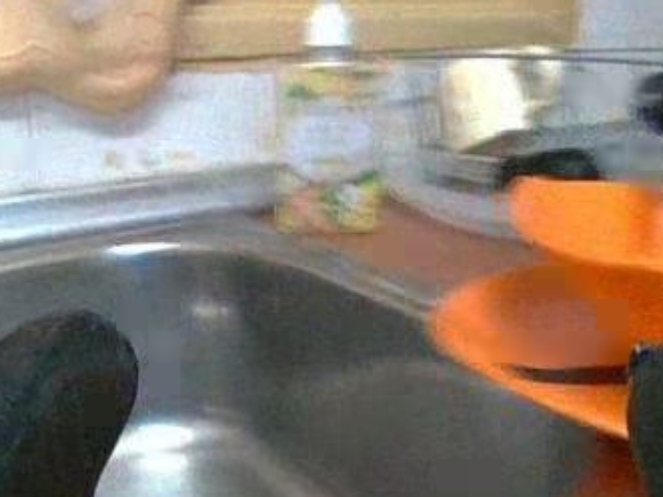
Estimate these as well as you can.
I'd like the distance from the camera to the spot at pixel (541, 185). 15.4 inches
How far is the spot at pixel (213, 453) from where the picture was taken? 21.7 inches
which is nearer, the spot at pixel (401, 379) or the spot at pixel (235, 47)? The spot at pixel (401, 379)
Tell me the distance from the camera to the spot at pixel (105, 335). 3.7 inches
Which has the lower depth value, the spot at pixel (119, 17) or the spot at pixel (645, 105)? The spot at pixel (119, 17)
